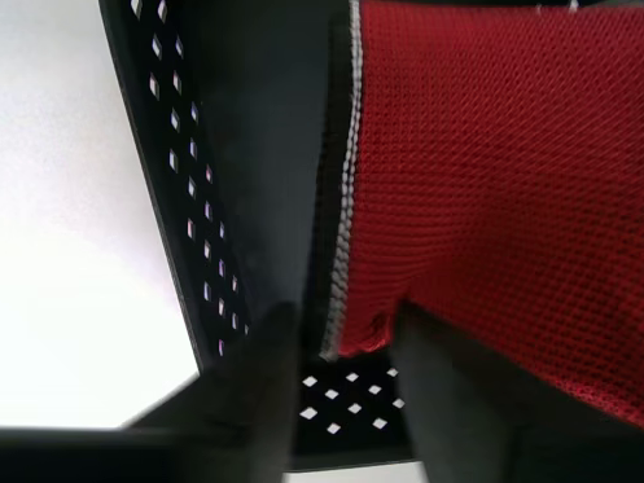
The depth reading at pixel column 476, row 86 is 95 millimetres.
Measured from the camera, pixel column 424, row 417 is 86 millimetres away.
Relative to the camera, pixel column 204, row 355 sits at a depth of 162 millimetres.
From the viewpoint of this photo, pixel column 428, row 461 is 85 millimetres away.
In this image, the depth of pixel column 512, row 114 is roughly 95 millimetres.
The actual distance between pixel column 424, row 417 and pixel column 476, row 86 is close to 60 millimetres.
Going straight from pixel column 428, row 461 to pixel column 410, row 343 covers 20 millimetres.
